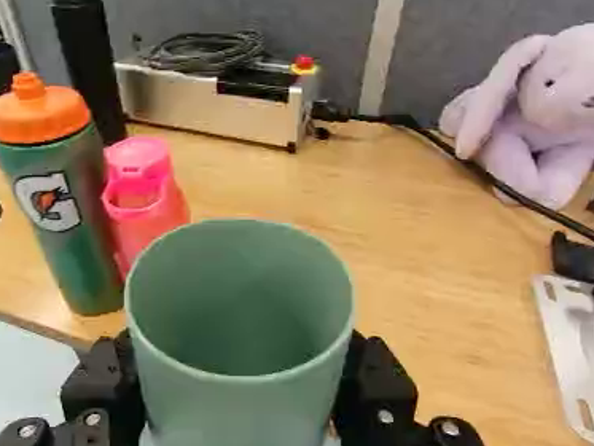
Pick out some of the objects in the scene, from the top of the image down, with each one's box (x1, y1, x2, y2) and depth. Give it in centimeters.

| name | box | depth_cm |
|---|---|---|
| metal control box | [115, 56, 318, 153] | 56.9 |
| pink water bottle | [102, 135, 190, 277] | 27.2 |

